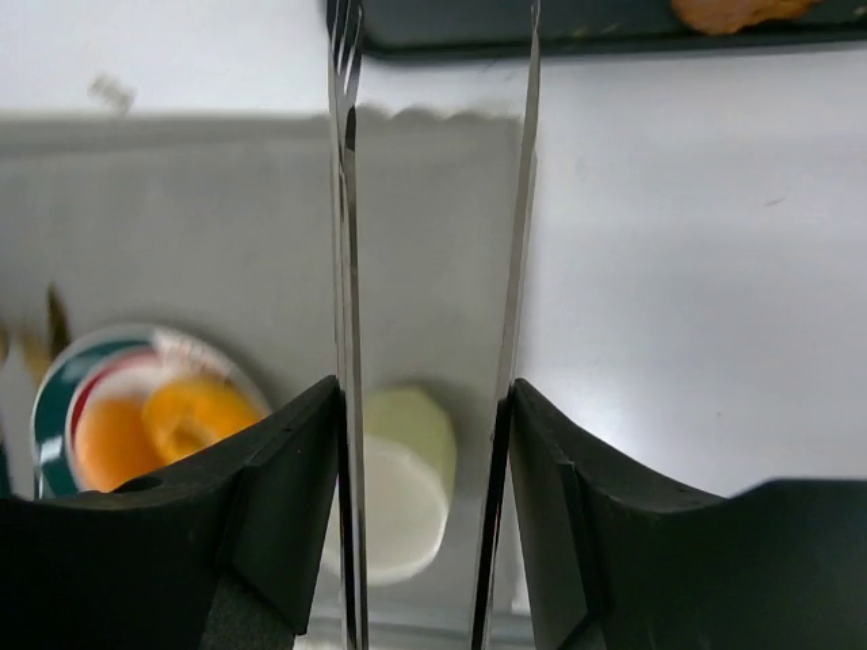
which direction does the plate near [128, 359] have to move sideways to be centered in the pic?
right

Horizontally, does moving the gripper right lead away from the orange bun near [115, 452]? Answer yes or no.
yes

